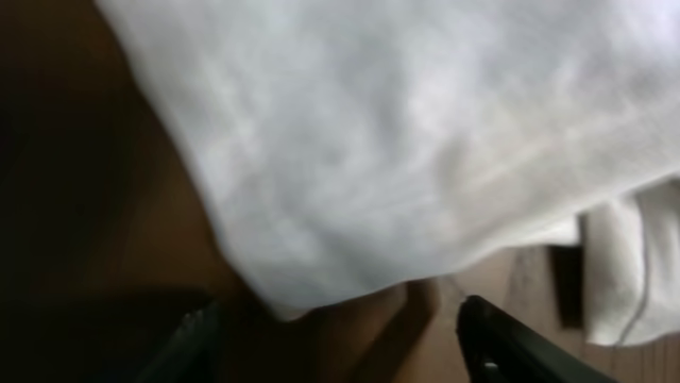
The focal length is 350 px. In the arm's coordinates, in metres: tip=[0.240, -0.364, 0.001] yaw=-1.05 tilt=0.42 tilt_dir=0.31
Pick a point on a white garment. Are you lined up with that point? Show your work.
White garment: pixel (400, 129)
Spot straight below the gripper: (337, 305)
Error right in the picture ~ 0.012 m
Error up in the picture ~ 0.049 m
Picture right, in the arm's axes = (cos(yaw), sin(yaw)) = (cos(-1.05), sin(-1.05)) = (0.498, -0.867)
Picture up, in the arm's axes = (-sin(yaw), cos(yaw)) = (0.867, 0.498)
Move = error right * picture right + error up * picture up = 0.012 * (0.498, -0.867) + 0.049 * (0.867, 0.498) = (0.048, 0.014) m
Target = tip + move = (0.240, -0.364) + (0.048, 0.014) = (0.288, -0.350) m
Distance to move = sqrt(0.048**2 + 0.014**2) = 0.050 m
Lined up (within 0.02 m)? 0.050 >= 0.02, so no
